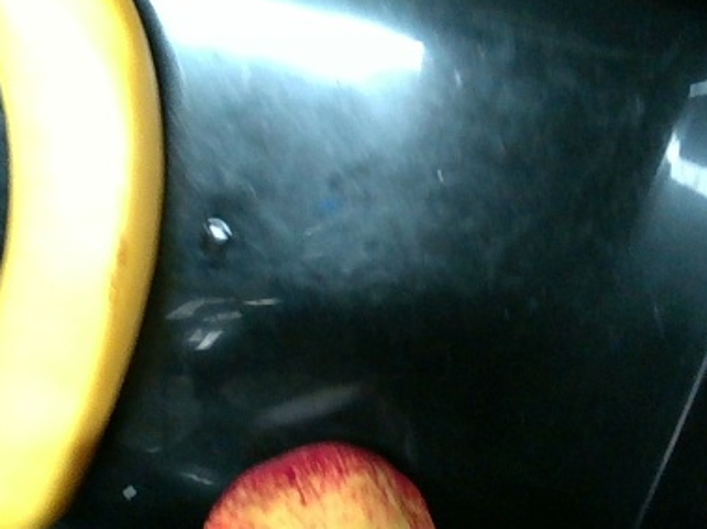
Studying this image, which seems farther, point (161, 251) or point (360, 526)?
point (161, 251)

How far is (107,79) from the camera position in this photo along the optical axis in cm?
17.5

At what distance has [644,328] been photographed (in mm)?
222

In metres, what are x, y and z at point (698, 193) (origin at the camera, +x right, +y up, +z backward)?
(0.101, 0.021, -0.217)

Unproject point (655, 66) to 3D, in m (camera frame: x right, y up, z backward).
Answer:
(0.086, 0.057, -0.212)

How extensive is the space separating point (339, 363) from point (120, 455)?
0.245 ft

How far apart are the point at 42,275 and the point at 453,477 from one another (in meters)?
0.14

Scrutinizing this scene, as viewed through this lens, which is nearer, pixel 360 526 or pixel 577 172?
pixel 360 526

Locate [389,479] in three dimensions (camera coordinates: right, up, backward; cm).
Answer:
(1.0, -5.7, -19.2)

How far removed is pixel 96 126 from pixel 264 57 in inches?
2.23

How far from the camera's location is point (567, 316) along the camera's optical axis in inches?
8.70

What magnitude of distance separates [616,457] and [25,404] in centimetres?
17.4

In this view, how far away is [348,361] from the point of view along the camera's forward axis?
0.22 metres

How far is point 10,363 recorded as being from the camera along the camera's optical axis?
0.18 m

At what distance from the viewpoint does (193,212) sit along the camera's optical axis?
0.699 feet

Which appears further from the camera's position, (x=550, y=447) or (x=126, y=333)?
(x=550, y=447)

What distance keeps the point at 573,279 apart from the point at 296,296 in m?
0.08

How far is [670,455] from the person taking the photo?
22.8 cm

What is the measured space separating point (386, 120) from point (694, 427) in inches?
5.19

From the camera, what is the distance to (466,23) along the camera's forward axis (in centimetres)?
20.9

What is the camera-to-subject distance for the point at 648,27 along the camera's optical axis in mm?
210
